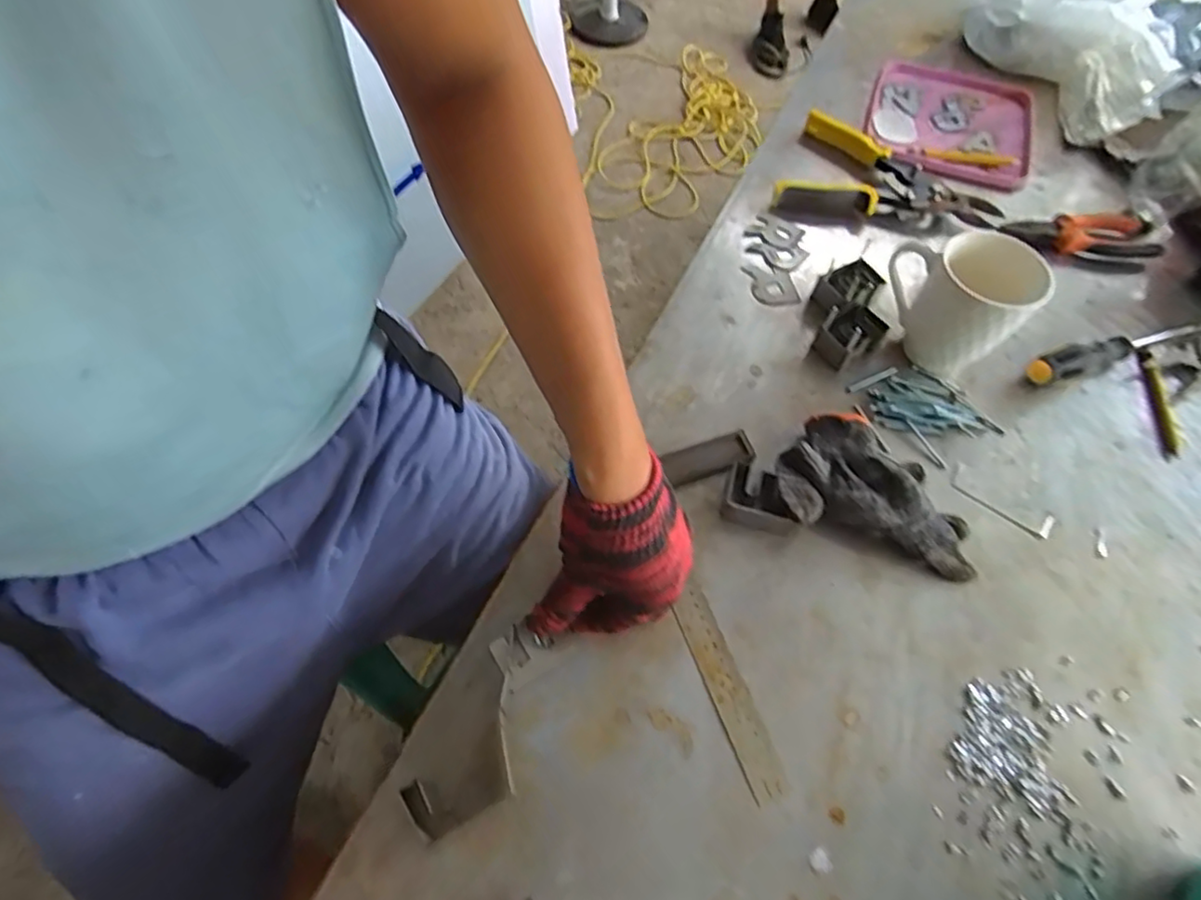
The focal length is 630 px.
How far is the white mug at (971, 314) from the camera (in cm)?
53.6
